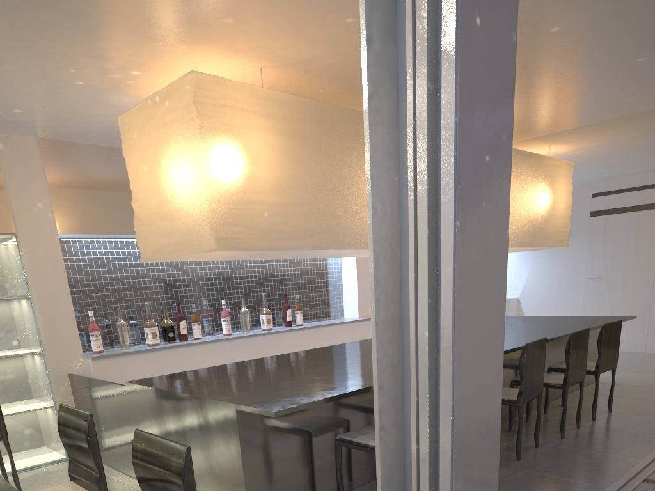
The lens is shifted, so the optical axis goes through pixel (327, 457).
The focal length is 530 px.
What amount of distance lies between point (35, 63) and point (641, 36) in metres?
1.61

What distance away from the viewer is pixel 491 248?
78 cm

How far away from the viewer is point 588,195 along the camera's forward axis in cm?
392

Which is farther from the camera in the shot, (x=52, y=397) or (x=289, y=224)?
(x=52, y=397)

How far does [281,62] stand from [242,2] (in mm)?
338

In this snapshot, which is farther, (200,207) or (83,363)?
(83,363)

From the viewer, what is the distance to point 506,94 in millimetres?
740

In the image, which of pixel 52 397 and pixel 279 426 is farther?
pixel 52 397

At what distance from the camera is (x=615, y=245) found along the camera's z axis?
153 inches

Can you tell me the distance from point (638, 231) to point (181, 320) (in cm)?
331

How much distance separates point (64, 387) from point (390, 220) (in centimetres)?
180

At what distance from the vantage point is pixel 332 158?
1.65 meters

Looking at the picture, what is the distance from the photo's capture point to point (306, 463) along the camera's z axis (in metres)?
1.55

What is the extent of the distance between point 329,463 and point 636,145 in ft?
8.43

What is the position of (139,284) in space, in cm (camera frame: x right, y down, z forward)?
(-88, -80, 245)

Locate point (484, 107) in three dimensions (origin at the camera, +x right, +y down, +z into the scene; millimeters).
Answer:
(212, -471, 709)

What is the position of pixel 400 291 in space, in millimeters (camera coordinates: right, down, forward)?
(122, -278, 885)

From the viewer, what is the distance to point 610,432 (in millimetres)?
2133

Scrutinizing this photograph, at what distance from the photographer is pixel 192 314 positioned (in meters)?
2.66

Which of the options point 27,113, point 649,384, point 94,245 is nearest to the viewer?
point 27,113

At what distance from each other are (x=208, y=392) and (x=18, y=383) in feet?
3.37

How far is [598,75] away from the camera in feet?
5.56

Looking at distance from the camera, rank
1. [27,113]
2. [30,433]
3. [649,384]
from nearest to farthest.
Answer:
[27,113] → [30,433] → [649,384]
